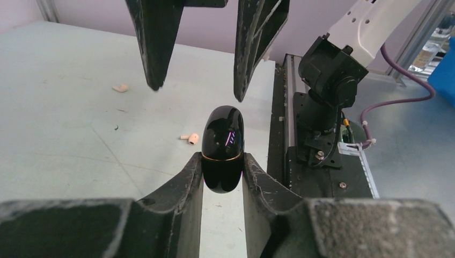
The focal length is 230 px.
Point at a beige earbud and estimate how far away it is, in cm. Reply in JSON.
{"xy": [193, 138], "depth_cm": 37.0}
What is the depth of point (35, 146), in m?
0.334
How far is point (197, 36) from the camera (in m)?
0.673
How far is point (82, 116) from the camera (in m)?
0.391
